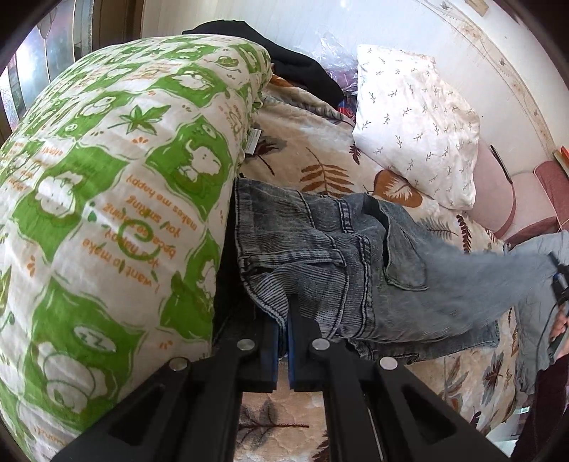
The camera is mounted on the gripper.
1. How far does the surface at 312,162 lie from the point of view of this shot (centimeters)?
33.7cm
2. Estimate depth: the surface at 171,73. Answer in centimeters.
8.7cm
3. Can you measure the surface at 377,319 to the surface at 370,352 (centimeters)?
2.8cm
